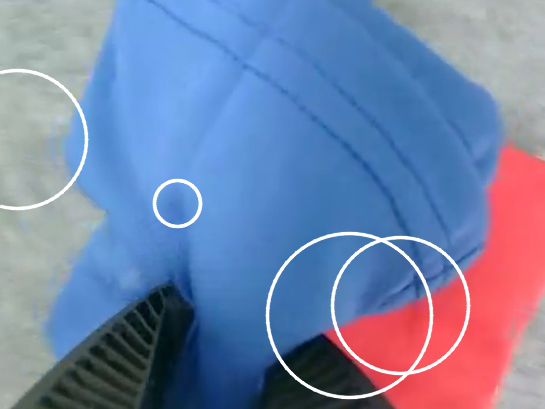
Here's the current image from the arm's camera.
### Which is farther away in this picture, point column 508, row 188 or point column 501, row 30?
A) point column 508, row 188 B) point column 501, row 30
B

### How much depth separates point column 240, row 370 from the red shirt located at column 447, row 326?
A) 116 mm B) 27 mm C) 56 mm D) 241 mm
A

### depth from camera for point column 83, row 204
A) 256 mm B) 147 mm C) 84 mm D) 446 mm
A

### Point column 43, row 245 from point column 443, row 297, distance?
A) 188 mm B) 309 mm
A

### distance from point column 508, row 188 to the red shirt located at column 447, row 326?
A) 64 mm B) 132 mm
A

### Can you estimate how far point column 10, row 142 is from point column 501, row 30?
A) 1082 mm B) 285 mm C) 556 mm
B

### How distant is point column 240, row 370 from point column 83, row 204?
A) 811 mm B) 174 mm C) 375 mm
B

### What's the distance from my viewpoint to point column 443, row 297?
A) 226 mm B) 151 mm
A

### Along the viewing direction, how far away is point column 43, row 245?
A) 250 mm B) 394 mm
A

